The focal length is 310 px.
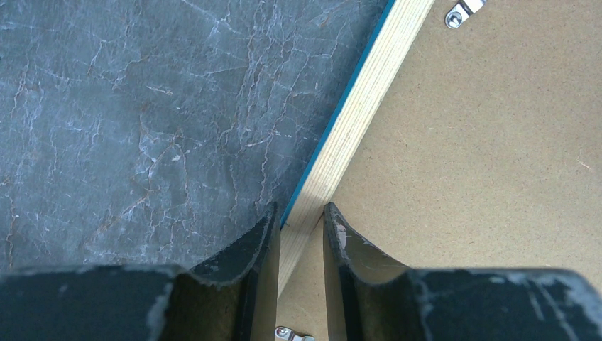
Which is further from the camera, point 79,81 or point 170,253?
point 170,253

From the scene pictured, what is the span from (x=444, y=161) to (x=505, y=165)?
3.0cm

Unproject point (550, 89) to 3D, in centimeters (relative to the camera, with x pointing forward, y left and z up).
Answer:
(13.9, -11.2, 3.8)

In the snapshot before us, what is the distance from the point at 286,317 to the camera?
0.552 feet

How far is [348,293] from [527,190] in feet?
0.44

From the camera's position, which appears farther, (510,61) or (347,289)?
(510,61)

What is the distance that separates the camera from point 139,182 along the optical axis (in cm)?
15.8

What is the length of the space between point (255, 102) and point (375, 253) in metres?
0.10

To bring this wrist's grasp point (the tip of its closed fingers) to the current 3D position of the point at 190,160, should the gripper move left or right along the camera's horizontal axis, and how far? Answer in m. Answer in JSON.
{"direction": "left", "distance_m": 0.057}

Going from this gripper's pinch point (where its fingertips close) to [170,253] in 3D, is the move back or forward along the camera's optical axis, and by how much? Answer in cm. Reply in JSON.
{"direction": "forward", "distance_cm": 1.9}

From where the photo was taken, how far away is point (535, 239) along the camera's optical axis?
158 mm

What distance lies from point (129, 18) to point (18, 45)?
53 mm

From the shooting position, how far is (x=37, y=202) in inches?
6.28

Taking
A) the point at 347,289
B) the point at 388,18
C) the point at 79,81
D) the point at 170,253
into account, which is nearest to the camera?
the point at 347,289

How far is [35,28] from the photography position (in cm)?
13.9

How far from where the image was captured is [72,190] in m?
0.16

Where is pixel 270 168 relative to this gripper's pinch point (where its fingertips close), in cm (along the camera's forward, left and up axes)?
(0.7, 1.6, 2.0)

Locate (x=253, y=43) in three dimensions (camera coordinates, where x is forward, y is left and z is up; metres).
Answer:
(0.142, 0.024, 0.059)

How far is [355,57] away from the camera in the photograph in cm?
14.4

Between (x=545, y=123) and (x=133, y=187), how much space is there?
0.673 ft

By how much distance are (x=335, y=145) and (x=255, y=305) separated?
8.2 centimetres

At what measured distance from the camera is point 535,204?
0.15 m

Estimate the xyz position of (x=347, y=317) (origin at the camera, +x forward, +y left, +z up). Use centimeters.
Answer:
(6.7, -0.9, -3.2)

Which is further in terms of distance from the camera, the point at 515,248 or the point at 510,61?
the point at 515,248

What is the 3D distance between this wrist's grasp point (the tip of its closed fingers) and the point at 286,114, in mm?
47

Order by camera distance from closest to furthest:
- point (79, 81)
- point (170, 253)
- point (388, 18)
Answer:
point (388, 18)
point (79, 81)
point (170, 253)

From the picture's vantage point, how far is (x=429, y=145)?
0.14 metres
